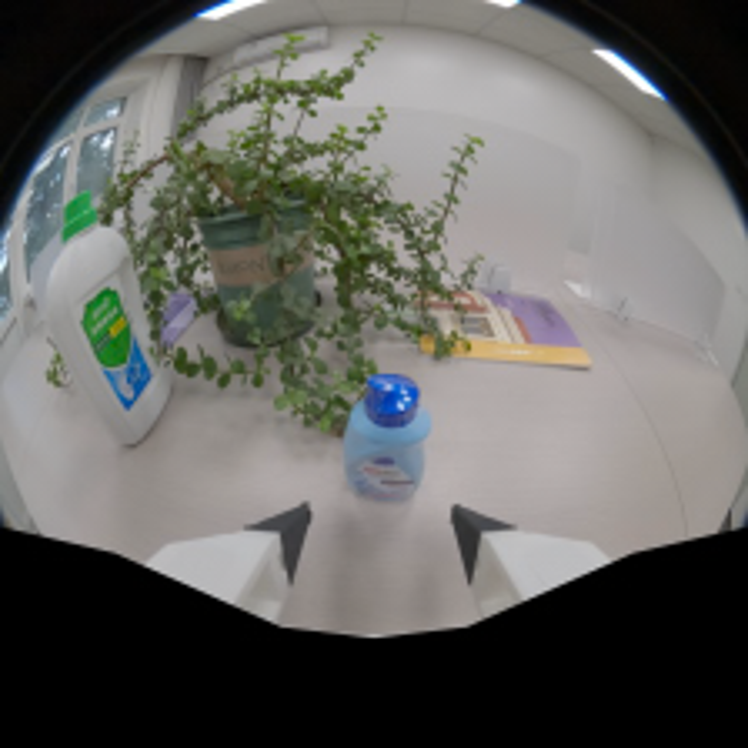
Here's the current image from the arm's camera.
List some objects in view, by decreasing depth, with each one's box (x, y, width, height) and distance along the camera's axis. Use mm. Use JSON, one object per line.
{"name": "purple plastic object", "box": [160, 294, 37, 53], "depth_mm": 431}
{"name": "purple and yellow book", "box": [421, 291, 170, 76], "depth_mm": 381}
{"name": "blue plastic bottle", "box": [344, 374, 87, 127], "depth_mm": 147}

